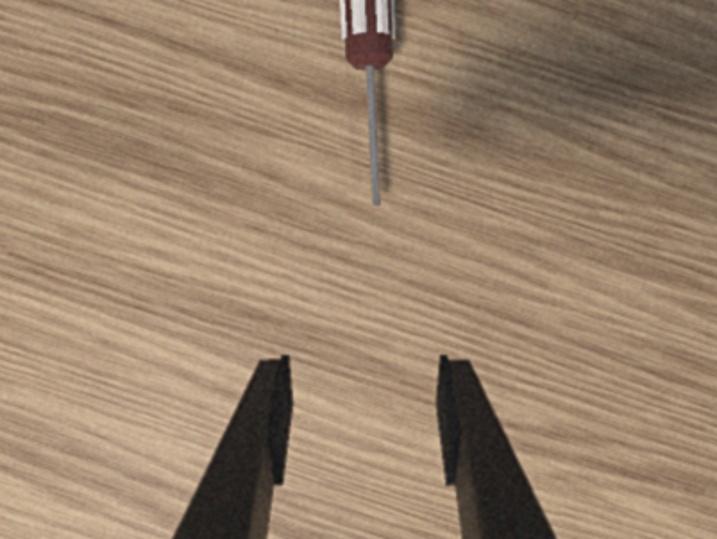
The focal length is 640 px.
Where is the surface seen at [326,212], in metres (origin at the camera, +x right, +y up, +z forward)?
(-0.012, 0.022, 0.240)

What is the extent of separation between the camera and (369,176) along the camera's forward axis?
0.238 m

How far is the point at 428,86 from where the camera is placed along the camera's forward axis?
0.769 ft

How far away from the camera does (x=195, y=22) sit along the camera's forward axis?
0.233 metres

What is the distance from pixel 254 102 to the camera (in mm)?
236

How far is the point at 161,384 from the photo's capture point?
0.248 m

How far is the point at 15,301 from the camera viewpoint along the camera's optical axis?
0.807ft

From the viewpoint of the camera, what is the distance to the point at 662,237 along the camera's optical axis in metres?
0.239

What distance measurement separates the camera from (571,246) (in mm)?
240

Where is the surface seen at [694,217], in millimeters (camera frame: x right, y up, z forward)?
(126, 20, 237)

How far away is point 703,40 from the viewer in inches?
9.08
